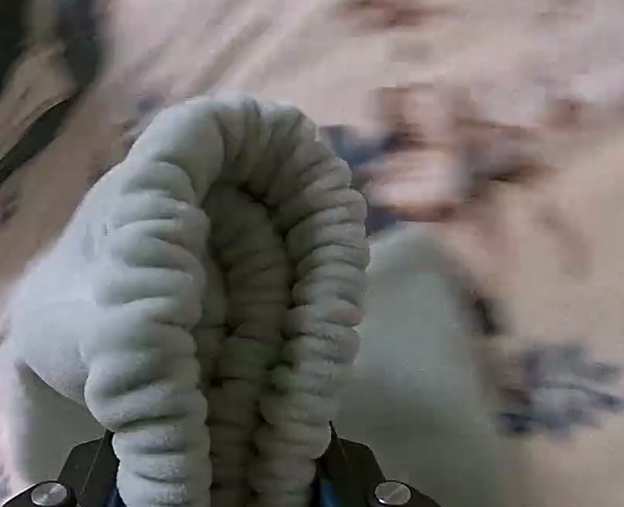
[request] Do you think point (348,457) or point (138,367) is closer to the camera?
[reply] point (138,367)
